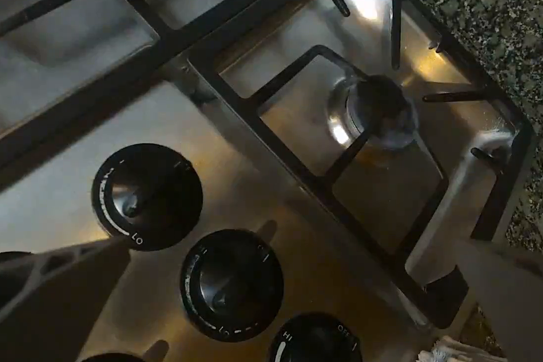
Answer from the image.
estimated width of the black knob @ (230, 281) ... 6.7cm
